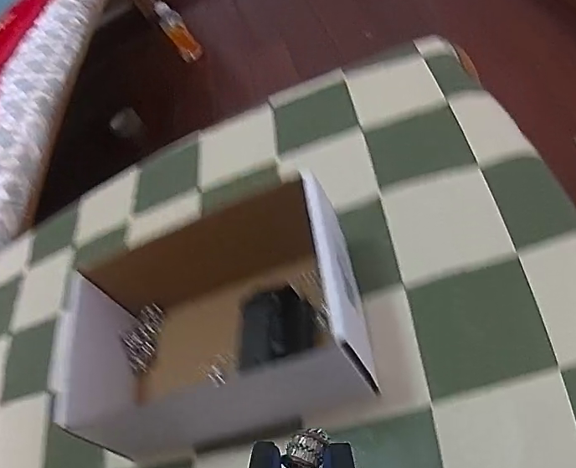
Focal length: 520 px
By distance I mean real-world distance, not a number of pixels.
Measure the straight-line distance from pixel (23, 193) to pixel (336, 307).

65.4 centimetres

Which lies at the greater depth: pixel (272, 148) or pixel (189, 63)?

Pixel (189, 63)

Which of these is closer to the viewer: pixel (336, 307) or pixel (49, 351)?

Pixel (336, 307)

